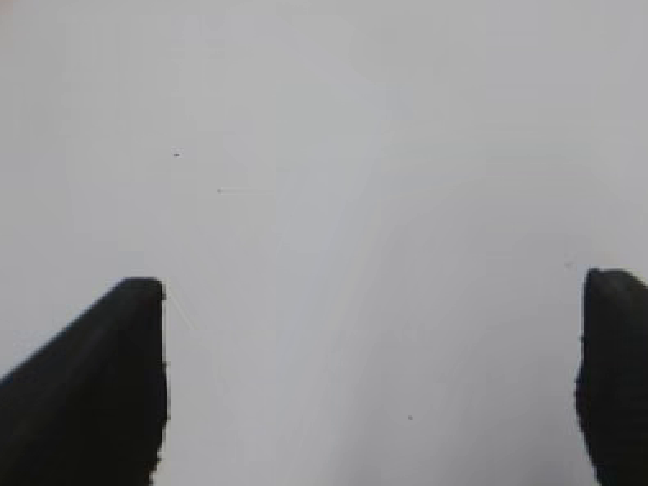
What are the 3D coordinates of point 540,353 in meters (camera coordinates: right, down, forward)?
(0.094, 0.048, 0.350)

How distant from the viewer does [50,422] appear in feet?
0.281

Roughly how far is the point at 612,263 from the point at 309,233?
0.143 metres

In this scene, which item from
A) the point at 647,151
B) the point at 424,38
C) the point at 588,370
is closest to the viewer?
the point at 588,370

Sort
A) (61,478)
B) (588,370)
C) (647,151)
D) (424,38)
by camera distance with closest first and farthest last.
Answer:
(61,478) < (588,370) < (647,151) < (424,38)

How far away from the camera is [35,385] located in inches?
3.61

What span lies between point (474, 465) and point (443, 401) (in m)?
0.028

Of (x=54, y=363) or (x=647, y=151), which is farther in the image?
(x=647, y=151)

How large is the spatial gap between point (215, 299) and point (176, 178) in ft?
0.237

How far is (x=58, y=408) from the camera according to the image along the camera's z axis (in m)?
0.088

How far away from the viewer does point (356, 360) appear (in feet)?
1.159

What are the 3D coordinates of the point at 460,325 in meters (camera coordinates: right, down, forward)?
(0.060, 0.037, 0.358)

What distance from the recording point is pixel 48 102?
0.437 metres

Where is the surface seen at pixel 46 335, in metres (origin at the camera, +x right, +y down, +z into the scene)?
(-0.120, 0.039, 0.367)

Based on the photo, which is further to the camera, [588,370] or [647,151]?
[647,151]

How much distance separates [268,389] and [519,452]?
106 millimetres

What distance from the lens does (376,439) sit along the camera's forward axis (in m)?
0.336

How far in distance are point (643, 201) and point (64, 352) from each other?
0.345 meters

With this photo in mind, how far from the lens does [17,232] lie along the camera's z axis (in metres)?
0.396

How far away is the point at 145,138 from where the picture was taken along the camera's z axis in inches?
16.59

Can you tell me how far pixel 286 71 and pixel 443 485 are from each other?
232mm

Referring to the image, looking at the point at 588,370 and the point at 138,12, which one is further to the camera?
the point at 138,12

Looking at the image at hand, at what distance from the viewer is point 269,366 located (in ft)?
1.162
